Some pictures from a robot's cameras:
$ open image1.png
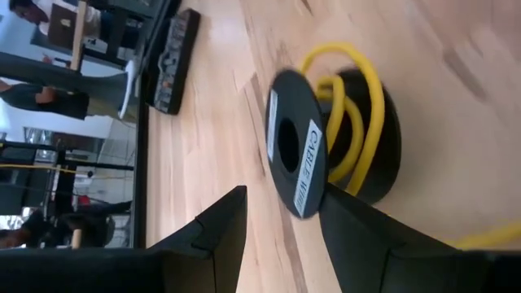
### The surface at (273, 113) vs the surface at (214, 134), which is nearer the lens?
The surface at (273, 113).

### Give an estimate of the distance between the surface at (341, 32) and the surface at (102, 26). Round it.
369 centimeters.

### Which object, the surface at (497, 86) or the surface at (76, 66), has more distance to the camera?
The surface at (76, 66).

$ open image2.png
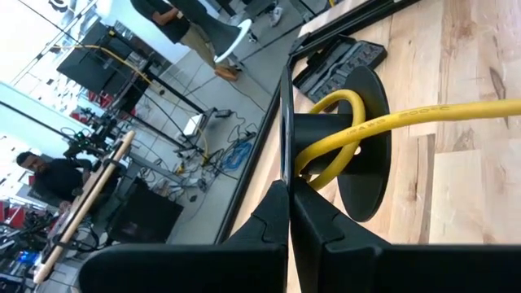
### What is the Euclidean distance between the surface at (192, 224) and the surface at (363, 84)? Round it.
235 centimeters.

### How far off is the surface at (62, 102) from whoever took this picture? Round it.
353 centimeters.

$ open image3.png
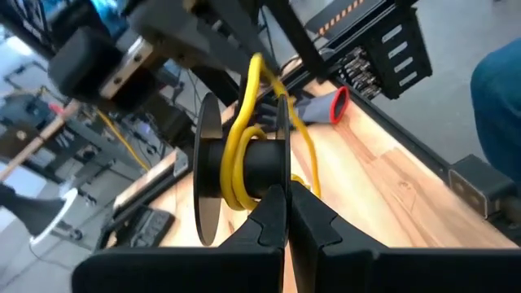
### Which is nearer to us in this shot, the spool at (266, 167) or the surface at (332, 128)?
The spool at (266, 167).

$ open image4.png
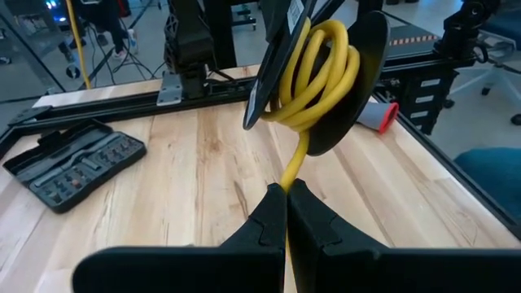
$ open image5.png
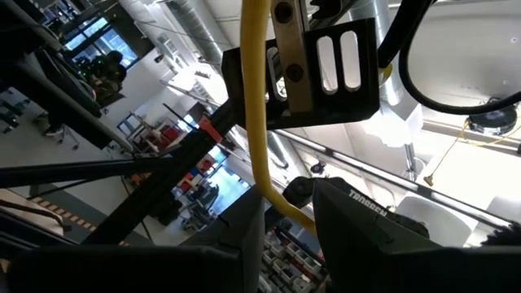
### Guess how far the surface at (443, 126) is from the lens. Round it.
284 centimeters.

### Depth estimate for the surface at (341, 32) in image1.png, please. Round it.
16 centimeters.

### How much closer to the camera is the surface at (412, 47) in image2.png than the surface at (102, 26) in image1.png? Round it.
257 centimeters.

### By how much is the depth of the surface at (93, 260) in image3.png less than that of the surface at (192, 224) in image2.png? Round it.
223 centimeters.

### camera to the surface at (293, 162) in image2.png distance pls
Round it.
10 centimeters.

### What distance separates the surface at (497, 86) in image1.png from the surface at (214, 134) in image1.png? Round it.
24 centimeters.

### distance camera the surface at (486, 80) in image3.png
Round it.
46 centimeters.

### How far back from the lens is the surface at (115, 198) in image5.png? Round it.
332 centimeters.

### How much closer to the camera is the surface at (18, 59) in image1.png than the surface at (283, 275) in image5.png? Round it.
162 centimeters.

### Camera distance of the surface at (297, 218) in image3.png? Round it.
8 centimeters.

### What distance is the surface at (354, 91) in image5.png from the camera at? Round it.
10 centimeters.

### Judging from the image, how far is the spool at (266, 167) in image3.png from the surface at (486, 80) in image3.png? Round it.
54 centimeters.

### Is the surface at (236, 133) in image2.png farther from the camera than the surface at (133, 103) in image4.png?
Yes.

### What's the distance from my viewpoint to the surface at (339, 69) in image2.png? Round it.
54 centimeters.

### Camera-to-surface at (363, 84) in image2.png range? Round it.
11 centimeters.

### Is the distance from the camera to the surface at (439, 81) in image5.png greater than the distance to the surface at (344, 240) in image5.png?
Yes.

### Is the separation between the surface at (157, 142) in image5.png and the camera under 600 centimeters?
Yes.

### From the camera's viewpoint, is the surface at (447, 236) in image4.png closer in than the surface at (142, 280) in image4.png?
No.

